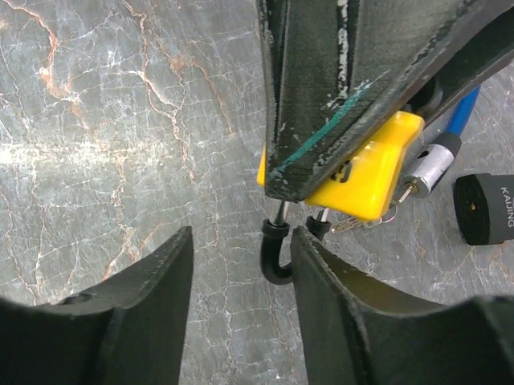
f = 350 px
If motion from the yellow padlock at [355, 192]'s position to the black padlock at [495, 220]'s position continued one more equal step, would it end up to the right or left of the black padlock at [495, 220]?
right

As the wrist camera sees it, which direction, right or left, brings the gripper toward contact with the black padlock at [495, 220]?
right

A robot must reject the incorrect claim about distance to the camera. Which does it reject: the black padlock at [495, 220] is nearer or the yellow padlock at [355, 192] is nearer?
the black padlock is nearer

